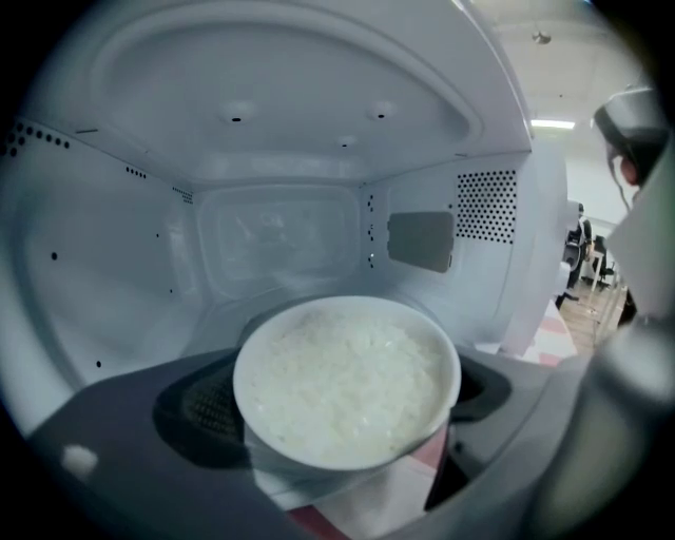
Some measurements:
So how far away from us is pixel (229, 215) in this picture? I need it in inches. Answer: Approx. 8.0 inches.
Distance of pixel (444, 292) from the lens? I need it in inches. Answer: Approx. 6.4 inches.
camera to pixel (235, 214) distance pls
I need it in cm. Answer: Approx. 20.7 centimetres.
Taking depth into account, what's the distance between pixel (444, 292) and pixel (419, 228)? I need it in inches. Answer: Approx. 3.3 inches.
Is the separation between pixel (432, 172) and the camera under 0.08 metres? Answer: No.
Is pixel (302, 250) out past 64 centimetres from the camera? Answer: No.
